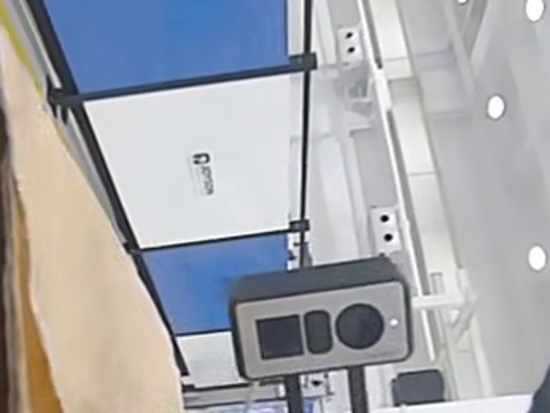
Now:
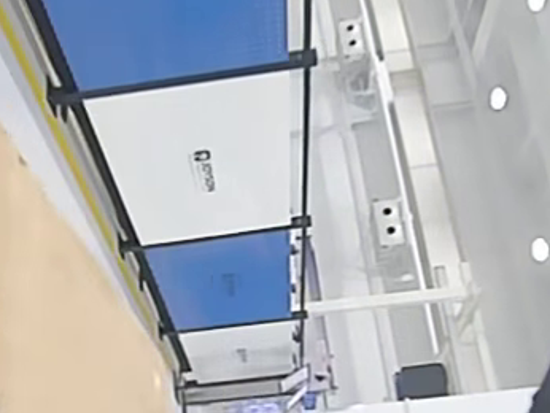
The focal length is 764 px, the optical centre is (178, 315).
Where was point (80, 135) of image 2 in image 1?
[80, 137]
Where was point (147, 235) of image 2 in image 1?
[145, 239]
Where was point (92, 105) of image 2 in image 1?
[93, 107]
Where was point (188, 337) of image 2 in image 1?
[186, 341]
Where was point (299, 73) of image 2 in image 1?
[299, 78]
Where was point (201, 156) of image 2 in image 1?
[200, 159]
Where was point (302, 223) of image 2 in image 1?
[300, 227]
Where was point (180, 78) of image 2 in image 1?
[180, 81]
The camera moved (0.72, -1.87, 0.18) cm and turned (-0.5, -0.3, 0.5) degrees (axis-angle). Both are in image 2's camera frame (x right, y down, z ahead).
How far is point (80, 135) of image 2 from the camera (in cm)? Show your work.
In image 1: (80, 137)
Lens distortion: small
With the camera's turn undone = (80, 137) rotated by (0.5, 0.3, -0.5) degrees = (82, 131)
Shift in y = 131 − 135 = -4 px, too small to triangulate
Depth by eye ≈ 340.2 cm
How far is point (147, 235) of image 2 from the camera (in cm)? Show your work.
In image 1: (145, 239)
Lens distortion: small
With the camera's turn undone = (145, 239) rotated by (0.5, 0.3, -0.5) degrees = (148, 233)
Shift in y = 233 − 235 = -2 px, too small to triangulate
Depth by eye ≈ 408.9 cm
